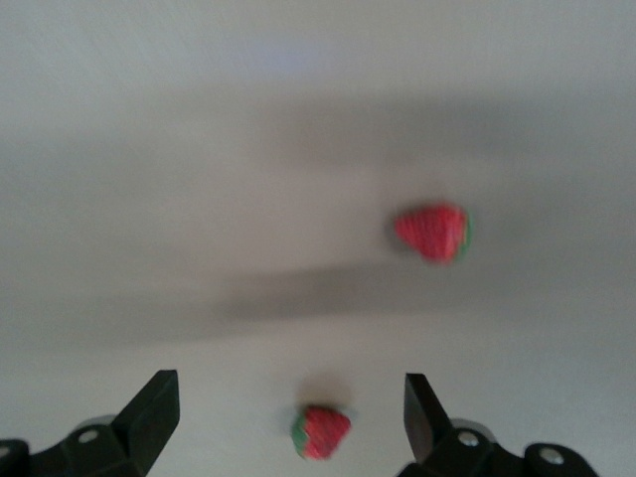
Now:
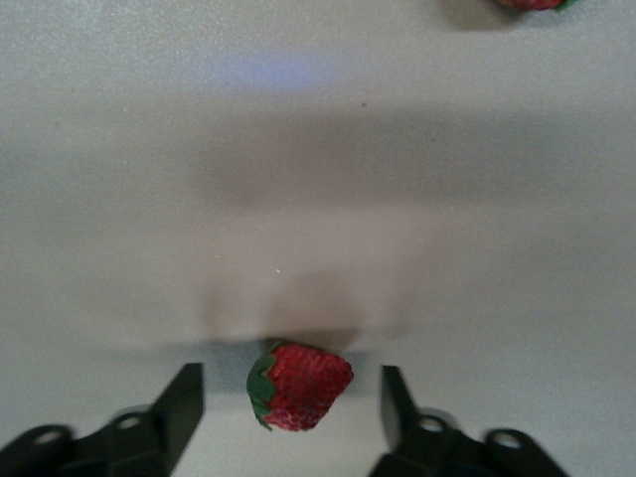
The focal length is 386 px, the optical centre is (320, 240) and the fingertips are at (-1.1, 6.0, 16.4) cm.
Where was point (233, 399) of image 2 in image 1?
[283, 443]
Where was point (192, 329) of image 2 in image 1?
[258, 401]
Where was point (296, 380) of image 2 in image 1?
[319, 431]
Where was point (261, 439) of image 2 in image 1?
[300, 466]
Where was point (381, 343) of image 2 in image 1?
[367, 406]
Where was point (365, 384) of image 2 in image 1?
[359, 431]
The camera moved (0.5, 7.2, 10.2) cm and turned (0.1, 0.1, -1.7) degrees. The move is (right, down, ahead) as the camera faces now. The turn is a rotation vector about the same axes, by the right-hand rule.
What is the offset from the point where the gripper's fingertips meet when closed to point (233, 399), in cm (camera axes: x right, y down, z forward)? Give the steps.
Match in image 1: (283, 443)
Lens distortion: small
Corrected for the turn = (283, 443) rotated by (-0.1, -0.1, 1.7) degrees = (276, 443)
Parallax in y = 443 - 399 = 44 px
Pixels from centre = 443 - 240 = 203 px
Depth = (focal length * move down - pixels from centre * move ahead) / parallax = (386 * 7.2 - 203 * 10.2) / 44 = (2779.2 - 2070.6) / 44 = 708.6 / 44 = 16.1 cm
Right of the camera = (x - centre x) * depth / focal length = (233 - 320) * 16.1 / 386 = -3.6 cm
Down from the camera = (y - centre y) * depth / focal length = (399 - 240) * 16.1 / 386 = 6.6 cm
Offset = (right, down, depth) - fingertips = (-3.6, 6.6, 16.1) - (-1.1, 6.0, 16.4) = (-2.5, 0.6, -0.3) cm
Is that point where the fingertips would close? maybe
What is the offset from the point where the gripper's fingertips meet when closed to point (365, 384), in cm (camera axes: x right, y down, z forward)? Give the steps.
Match in image 1: (359, 431)
Lens distortion: small
Corrected for the turn = (359, 431) rotated by (-0.1, -0.1, 1.7) degrees = (353, 433)
Parallax in y = 433 - 384 = 49 px
Pixels from centre = 433 - 240 = 193 px
Depth = (focal length * move down - pixels from centre * move ahead) / parallax = (386 * 7.2 - 193 * 10.2) / 49 = (2779.2 - 1968.6) / 49 = 810.6 / 49 = 16.5 cm
Right of the camera = (x - centre x) * depth / focal length = (365 - 320) * 16.5 / 386 = 1.9 cm
Down from the camera = (y - centre y) * depth / focal length = (384 - 240) * 16.5 / 386 = 6.2 cm
Offset = (right, down, depth) - fingertips = (1.9, 6.2, 16.5) - (-1.1, 6.0, 16.4) = (3.0, 0.2, 0.1) cm
Is that point where the fingertips would close? maybe
